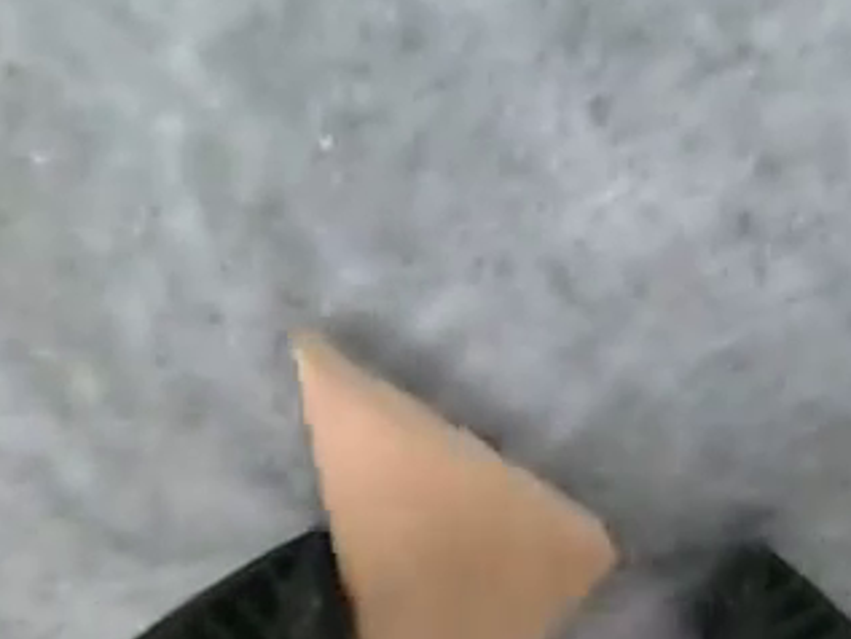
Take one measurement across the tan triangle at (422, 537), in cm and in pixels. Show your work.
Real span ~ 2.3 cm
Endpoints: (338, 557), (576, 503)
Apparent span = sqrt((576 - 338)**2 + (557 - 503)**2) = 244 px
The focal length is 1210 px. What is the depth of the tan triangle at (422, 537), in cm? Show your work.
Distance = focal length * real span / apparent span = 1210 * 2.3 / 244 = 11.4 cm
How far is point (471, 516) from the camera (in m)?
0.113
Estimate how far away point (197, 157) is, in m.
0.100
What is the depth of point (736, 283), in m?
0.106
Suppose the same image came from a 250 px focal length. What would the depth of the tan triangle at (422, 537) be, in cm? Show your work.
Distance = focal length * real span / apparent span = 250 * 2.3 / 244 = 2.4 cm
